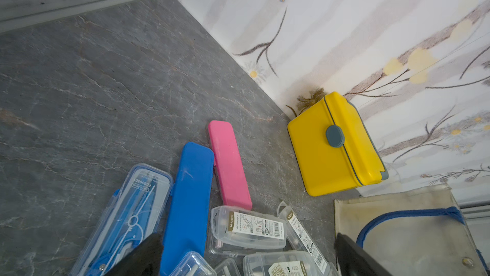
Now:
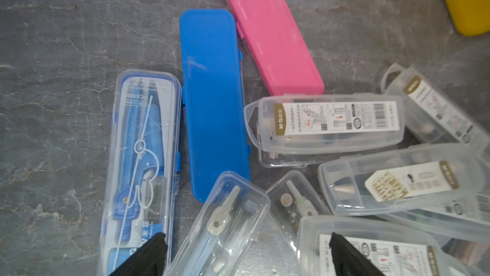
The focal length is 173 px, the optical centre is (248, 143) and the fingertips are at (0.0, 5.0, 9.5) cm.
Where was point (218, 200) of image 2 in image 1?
[179, 275]
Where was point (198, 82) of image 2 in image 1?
[186, 185]
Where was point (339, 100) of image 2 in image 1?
[259, 216]
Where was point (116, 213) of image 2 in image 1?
out of view
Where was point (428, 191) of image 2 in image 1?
out of view
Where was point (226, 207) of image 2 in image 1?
out of view
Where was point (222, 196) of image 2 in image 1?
[183, 271]
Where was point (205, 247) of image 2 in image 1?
out of view
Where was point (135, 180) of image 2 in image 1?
[118, 249]
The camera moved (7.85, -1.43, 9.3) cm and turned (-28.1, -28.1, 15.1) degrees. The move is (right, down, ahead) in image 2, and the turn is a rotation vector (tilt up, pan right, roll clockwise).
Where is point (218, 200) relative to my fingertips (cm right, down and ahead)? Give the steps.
Match in image 1: (179, 275)
Lens distortion: small
With the camera's turn undone = (179, 275) rotated by (28.1, 28.1, -15.1) degrees = (291, 169)
Disparity in x = 291 - 218 = 73 px
Pixels from centre = 291 - 248 = 43 px
Depth = (focal length * move right - pixels from centre * move ahead) / disparity = (173 * 7.85 - 43 * 9.3) / 73 = (1358.05 - 399.9) / 73 = 958.15 / 73 = 13.1 cm
Right of the camera: about -2.3 cm
Down from the camera: about 4.1 cm
Offset = (right, down, depth) - fingertips = (-2.3, 4.1, 13.1) - (0.0, 5.0, 9.5) = (-2.3, -0.9, 3.6) cm
Would the fingertips close on that exact spot? no
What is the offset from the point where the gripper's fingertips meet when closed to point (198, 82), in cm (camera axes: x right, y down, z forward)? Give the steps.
Match in image 1: (186, 185)
Lens distortion: small
With the camera's turn undone = (186, 185) rotated by (28.1, 28.1, -15.1) degrees = (275, 101)
Disparity in x = 275 - 198 = 77 px
Pixels from centre = 275 - 248 = 27 px
Depth = (focal length * move right - pixels from centre * move ahead) / disparity = (173 * 7.85 - 27 * 9.3) / 77 = (1358.05 - 251.1) / 77 = 1106.95 / 77 = 14.4 cm
Right of the camera: about -4.2 cm
Down from the camera: about -4.8 cm
Offset = (right, down, depth) - fingertips = (-4.2, -4.8, 14.4) - (0.0, 5.0, 9.5) = (-4.2, -9.8, 4.9) cm
Would the fingertips close on that exact spot? no
